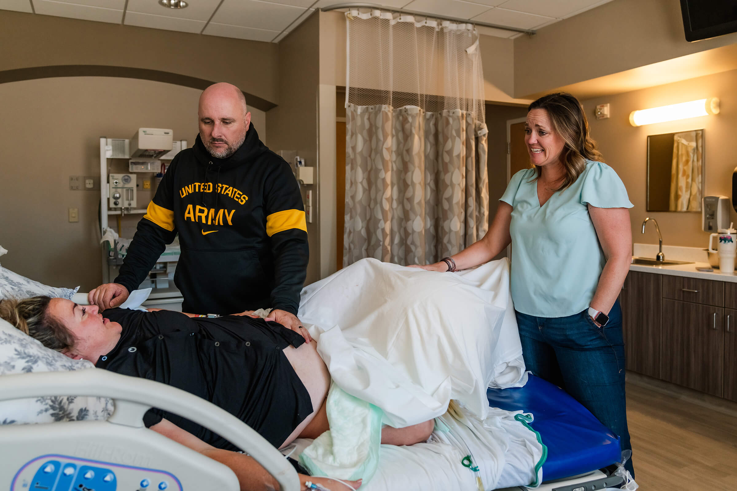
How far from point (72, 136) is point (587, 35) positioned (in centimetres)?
368

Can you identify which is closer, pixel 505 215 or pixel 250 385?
pixel 250 385

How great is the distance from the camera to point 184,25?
147 inches

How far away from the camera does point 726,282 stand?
9.59 feet

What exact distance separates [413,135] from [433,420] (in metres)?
2.31

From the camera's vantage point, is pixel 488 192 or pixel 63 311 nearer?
pixel 63 311

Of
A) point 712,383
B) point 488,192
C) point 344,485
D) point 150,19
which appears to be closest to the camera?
point 344,485

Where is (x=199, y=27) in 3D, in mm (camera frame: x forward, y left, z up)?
(3770, 1182, 1530)

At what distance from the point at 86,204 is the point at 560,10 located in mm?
3625

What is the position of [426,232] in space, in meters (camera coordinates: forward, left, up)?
(3.69, -0.40, 0.09)

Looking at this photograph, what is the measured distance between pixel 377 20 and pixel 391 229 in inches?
52.8

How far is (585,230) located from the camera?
5.47 ft

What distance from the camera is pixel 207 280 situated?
1896mm

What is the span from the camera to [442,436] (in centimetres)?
148

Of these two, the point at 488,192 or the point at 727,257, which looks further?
the point at 488,192

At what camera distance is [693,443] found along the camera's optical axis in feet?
8.54

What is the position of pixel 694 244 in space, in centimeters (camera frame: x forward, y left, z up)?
(352, -213, 1)

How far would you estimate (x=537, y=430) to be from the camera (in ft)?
5.16

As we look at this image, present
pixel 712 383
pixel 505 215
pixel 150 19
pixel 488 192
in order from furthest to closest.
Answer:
pixel 488 192, pixel 150 19, pixel 712 383, pixel 505 215

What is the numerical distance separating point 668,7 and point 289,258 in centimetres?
266

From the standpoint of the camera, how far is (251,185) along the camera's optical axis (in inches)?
73.5

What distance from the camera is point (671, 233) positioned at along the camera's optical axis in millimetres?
3650

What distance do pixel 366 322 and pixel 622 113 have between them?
121 inches
